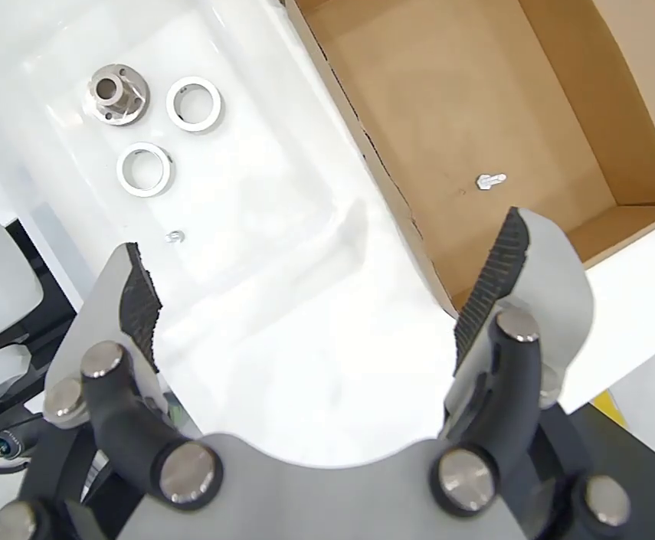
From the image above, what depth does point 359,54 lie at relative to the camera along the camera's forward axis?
320mm

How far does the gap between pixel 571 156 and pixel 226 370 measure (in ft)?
1.296

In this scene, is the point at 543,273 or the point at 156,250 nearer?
the point at 543,273

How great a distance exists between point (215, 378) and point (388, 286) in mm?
189

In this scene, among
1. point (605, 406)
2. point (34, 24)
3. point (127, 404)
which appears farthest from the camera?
point (605, 406)

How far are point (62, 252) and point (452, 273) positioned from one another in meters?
0.327

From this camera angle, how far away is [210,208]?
34.5 centimetres

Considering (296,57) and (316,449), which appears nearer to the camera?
(296,57)

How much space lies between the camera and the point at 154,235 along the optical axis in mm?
348

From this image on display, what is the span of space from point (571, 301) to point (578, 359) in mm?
357

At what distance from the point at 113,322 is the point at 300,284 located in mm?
268

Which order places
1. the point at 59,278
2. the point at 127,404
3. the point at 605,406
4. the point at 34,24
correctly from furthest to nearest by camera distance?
the point at 605,406, the point at 34,24, the point at 59,278, the point at 127,404

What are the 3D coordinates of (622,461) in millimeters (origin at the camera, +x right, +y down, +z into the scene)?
(661, 435, 833)

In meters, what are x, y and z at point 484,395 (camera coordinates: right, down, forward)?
(0.031, 0.025, 0.076)

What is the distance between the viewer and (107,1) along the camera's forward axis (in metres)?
0.309

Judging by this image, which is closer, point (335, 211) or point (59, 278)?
point (59, 278)

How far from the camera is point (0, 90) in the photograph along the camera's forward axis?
32.0cm

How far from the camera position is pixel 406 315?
365mm

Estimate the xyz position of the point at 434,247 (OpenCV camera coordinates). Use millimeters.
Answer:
(99, -22, 350)

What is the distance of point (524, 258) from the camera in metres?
0.091

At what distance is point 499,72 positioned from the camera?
324mm

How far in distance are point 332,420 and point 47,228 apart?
0.983 feet

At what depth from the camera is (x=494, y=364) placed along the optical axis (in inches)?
3.13
